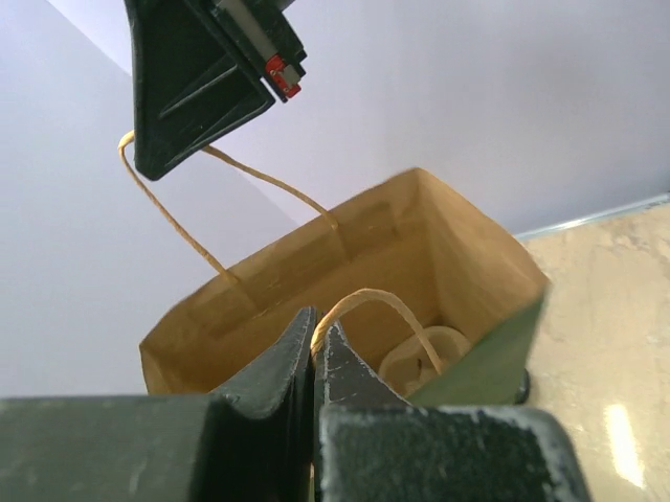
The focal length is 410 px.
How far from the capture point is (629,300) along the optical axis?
56.3 cm

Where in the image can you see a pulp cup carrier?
[424,356]

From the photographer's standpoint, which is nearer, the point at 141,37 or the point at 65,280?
the point at 141,37

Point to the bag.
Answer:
(419, 241)

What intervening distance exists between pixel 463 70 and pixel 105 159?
0.565 m

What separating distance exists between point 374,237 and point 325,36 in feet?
1.344

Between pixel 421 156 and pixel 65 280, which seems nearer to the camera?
pixel 65 280

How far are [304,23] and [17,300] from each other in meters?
0.530

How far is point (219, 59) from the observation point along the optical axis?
18.3 centimetres

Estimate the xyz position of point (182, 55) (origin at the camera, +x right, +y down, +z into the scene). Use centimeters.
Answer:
(-7.0, -8.8, 17.9)

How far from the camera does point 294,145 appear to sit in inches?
29.75

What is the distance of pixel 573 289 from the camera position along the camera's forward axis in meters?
0.625

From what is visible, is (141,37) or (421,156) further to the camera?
(421,156)

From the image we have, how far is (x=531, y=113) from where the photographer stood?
0.605m

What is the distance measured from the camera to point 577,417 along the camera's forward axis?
1.703 feet

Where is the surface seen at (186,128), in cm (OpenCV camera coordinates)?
(-7.7, -6.3, 20.3)

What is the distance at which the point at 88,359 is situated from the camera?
557mm

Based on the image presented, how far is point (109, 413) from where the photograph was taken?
3.3 centimetres

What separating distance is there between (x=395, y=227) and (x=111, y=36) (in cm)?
64.0
